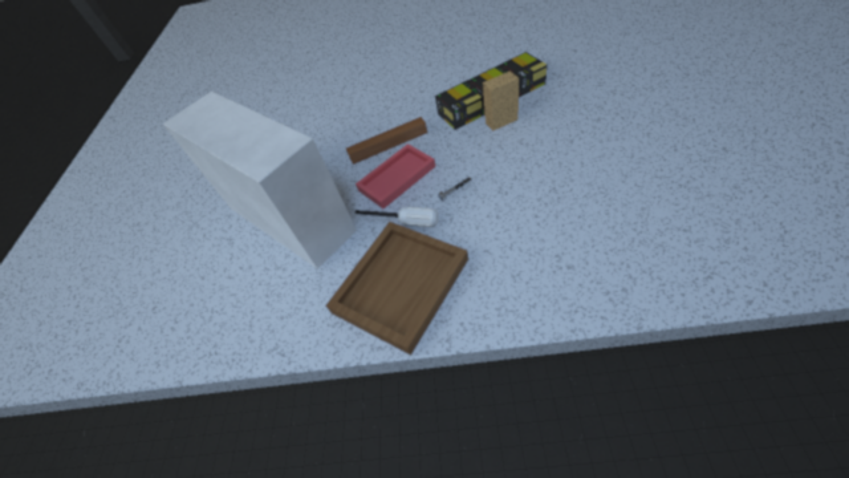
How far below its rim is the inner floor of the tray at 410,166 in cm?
0.8 centimeters
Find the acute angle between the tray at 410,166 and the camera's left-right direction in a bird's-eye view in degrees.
44°
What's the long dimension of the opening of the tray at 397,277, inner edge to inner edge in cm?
9.8 centimeters
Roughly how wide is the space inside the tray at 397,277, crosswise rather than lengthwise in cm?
7.9 centimeters
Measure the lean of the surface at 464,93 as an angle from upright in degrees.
90°
